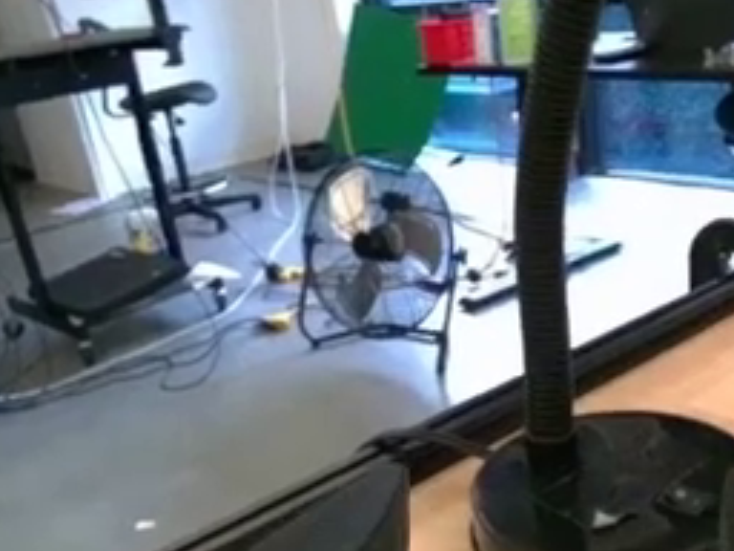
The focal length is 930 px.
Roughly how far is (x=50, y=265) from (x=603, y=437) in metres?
3.574

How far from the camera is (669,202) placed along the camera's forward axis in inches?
143.39

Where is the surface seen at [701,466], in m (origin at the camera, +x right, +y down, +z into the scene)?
(0.140, 0.080, 0.370)

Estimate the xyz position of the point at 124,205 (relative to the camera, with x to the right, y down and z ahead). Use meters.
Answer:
(-1.014, -0.289, 4.163)

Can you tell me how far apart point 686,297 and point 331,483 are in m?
0.279

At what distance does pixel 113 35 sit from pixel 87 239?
3.848 feet

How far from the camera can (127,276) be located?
10.951 ft

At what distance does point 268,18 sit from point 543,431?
4.820 meters

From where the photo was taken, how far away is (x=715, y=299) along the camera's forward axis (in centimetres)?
58.6

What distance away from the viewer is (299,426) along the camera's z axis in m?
2.449

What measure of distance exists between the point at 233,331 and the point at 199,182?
173.8 centimetres

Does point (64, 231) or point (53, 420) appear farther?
point (64, 231)

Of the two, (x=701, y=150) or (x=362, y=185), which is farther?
(x=701, y=150)

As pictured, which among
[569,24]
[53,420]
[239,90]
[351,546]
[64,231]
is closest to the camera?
[351,546]

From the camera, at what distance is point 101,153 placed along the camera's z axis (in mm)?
4223

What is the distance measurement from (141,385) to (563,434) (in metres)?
2.613

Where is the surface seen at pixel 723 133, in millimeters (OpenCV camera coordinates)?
(1021, -406, 2578)

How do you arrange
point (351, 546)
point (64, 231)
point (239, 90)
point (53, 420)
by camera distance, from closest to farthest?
point (351, 546) → point (53, 420) → point (64, 231) → point (239, 90)

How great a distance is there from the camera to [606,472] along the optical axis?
378mm

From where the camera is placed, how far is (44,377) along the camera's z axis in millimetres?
3020

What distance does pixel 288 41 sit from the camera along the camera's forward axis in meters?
5.095

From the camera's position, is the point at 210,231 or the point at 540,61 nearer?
the point at 540,61

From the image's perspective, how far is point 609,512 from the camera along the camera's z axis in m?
0.351
